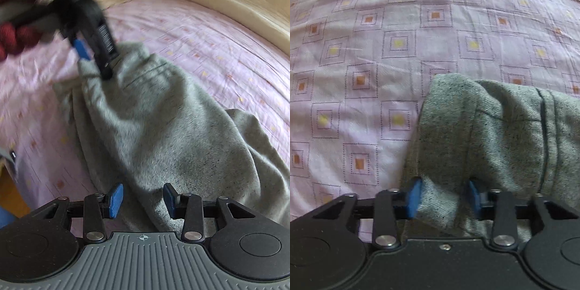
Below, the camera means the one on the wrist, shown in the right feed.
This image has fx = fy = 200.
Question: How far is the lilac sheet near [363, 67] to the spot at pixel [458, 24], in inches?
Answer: 4.6 in.

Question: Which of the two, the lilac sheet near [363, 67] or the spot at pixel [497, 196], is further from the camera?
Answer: The lilac sheet near [363, 67].

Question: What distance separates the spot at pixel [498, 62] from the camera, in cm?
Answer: 19.3 cm.

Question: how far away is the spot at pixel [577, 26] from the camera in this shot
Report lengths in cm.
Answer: 20.0 cm.

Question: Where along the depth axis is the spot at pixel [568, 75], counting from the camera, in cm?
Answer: 19.2 cm.

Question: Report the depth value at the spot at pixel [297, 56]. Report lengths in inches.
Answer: 7.8 in.

